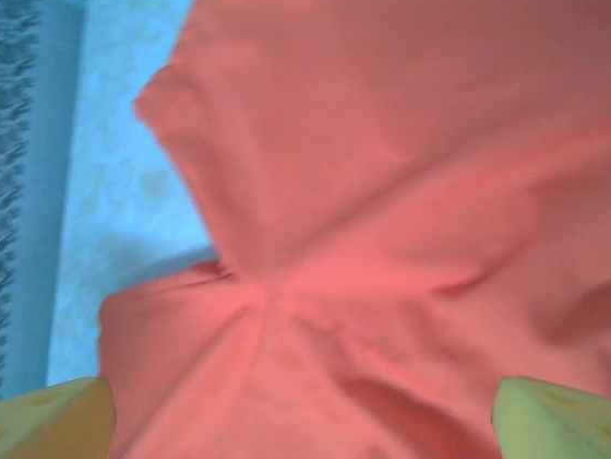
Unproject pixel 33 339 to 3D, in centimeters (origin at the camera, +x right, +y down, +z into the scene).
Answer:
(-39.5, 15.9, 61.2)

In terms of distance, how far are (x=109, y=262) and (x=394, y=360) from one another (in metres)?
0.356

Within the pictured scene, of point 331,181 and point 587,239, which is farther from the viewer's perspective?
point 331,181

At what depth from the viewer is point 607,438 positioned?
0.213 ft

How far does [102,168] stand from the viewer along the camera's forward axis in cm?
50.2

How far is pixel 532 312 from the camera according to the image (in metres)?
0.199

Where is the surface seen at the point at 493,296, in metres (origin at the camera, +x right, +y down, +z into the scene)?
(0.093, 0.033, 0.211)

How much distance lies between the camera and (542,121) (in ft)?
0.662

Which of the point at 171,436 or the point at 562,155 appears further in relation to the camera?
the point at 171,436

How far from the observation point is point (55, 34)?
0.595 m

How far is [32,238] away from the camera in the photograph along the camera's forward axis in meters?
0.598

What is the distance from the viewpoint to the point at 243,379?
0.322 m

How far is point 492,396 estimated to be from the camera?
8.17 inches

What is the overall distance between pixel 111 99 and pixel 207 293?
0.300 m

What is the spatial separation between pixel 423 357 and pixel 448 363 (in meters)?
0.014

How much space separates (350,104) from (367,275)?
0.109 m

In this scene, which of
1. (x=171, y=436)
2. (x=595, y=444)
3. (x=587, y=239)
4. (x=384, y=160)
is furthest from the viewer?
(x=171, y=436)

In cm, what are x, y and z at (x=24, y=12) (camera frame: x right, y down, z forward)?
(-37.4, -28.9, 56.7)

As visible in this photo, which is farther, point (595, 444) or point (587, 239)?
point (587, 239)

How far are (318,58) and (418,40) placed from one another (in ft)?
0.244

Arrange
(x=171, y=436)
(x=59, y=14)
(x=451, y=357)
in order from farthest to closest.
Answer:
1. (x=59, y=14)
2. (x=171, y=436)
3. (x=451, y=357)

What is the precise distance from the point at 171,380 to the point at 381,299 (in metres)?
0.224

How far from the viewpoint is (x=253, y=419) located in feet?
1.026
